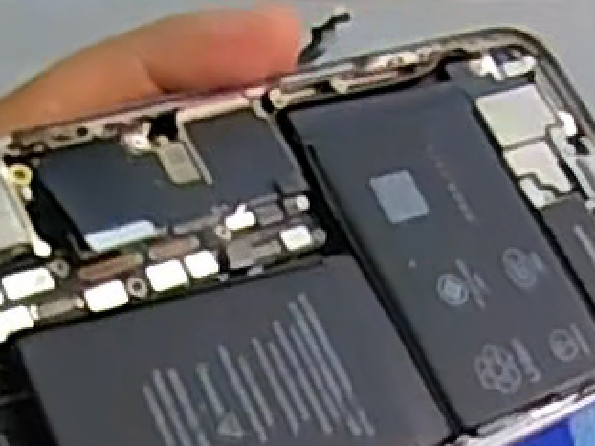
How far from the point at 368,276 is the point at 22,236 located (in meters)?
0.054

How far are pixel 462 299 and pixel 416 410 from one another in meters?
0.023

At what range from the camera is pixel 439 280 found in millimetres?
202

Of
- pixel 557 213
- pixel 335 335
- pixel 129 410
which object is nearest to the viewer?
pixel 129 410

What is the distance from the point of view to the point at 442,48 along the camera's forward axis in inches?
9.07

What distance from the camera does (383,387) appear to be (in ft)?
0.613

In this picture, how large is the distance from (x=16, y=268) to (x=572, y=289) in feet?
0.305

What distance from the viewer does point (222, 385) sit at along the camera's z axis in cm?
17.5

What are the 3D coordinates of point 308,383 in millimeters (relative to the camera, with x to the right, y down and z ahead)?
(2, 23, 182)

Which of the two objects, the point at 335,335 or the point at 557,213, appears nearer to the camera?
the point at 335,335

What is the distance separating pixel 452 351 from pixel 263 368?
33 millimetres

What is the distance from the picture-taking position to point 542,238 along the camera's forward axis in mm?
216

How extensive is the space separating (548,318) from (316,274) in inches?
1.63

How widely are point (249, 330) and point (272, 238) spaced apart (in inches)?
0.75

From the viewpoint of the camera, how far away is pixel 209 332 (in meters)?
0.179

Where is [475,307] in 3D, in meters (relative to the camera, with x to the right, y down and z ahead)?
(0.028, 0.013, 0.202)

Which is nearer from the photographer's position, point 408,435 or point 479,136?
point 408,435

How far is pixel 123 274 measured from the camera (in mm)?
181

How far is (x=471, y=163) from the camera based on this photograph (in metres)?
0.218

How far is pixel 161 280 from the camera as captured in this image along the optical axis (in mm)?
183

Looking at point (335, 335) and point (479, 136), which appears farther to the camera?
point (479, 136)

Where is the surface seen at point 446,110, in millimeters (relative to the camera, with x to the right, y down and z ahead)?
(26, -20, 223)

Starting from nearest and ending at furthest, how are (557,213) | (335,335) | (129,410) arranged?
(129,410)
(335,335)
(557,213)
